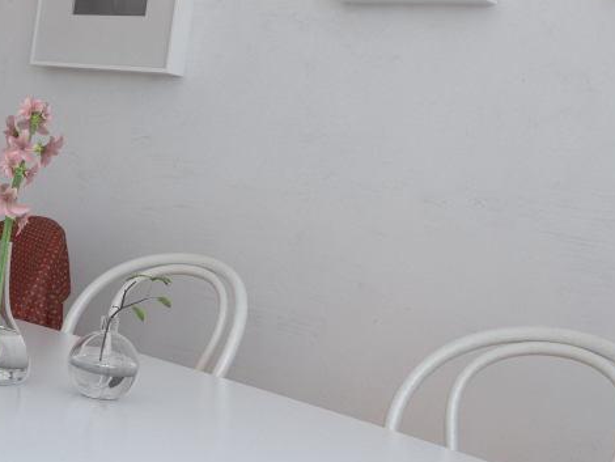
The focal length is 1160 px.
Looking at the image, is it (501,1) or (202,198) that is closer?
(501,1)

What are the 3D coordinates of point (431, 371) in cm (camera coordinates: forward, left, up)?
(161, -17, -19)

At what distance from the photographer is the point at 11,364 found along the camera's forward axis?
1356mm

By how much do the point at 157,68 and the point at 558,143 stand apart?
0.86 m

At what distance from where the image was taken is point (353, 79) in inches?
84.4

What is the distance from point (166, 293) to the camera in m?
2.38

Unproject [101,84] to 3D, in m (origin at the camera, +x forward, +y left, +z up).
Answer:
(2.52, 0.45, 0.32)

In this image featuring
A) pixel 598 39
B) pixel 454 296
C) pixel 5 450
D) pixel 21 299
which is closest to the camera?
pixel 5 450

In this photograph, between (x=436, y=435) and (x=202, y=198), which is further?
(x=202, y=198)

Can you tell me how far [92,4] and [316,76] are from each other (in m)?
0.60

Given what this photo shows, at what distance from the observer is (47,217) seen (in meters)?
2.35

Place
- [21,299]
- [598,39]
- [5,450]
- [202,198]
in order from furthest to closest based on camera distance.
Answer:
[202,198] → [21,299] → [598,39] → [5,450]

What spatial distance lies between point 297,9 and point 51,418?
1205 millimetres

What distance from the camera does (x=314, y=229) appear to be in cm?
218

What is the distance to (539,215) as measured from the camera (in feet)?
6.32

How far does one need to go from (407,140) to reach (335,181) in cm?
16

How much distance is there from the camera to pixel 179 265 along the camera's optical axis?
77.6 inches

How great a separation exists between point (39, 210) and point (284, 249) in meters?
0.70

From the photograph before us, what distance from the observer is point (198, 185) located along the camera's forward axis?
2.34 meters

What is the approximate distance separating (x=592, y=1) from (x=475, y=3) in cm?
20

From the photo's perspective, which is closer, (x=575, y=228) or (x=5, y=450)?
(x=5, y=450)

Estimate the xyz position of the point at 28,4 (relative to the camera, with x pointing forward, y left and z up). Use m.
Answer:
(2.68, 0.66, 0.53)

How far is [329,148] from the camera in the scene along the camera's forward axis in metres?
2.17
